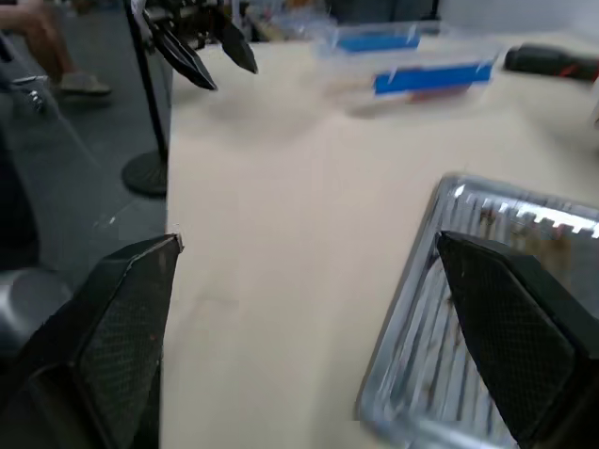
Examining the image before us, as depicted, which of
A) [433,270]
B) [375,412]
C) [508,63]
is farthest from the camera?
[508,63]

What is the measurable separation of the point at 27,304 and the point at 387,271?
311 millimetres

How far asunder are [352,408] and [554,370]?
114mm

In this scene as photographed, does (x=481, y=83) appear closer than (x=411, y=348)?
No

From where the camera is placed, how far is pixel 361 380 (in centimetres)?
16.6

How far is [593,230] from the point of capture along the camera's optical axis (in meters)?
0.24

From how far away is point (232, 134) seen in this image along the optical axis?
1.175 feet

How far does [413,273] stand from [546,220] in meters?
0.11

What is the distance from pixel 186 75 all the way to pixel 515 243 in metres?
0.32

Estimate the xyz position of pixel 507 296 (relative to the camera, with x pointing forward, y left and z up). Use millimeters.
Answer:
(71, -40, -14)

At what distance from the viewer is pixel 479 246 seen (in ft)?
0.28

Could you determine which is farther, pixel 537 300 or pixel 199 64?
pixel 199 64

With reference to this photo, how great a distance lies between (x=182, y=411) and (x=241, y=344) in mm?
40

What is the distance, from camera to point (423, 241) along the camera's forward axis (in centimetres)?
23.9

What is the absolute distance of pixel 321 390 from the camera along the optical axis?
0.534 ft

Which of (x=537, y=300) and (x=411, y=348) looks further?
(x=411, y=348)

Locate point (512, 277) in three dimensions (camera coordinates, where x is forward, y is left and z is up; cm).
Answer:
(7.1, -4.1, -1.0)

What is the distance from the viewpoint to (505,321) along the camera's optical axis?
0.235 feet

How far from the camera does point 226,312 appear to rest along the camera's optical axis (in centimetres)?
19.7

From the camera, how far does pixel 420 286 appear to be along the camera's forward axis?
0.21 metres

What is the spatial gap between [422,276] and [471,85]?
0.28m

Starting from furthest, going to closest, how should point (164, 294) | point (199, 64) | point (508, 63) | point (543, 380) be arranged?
point (508, 63) → point (199, 64) → point (164, 294) → point (543, 380)

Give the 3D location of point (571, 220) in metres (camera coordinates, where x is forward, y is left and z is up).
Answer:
(0.251, -0.185, 0.003)
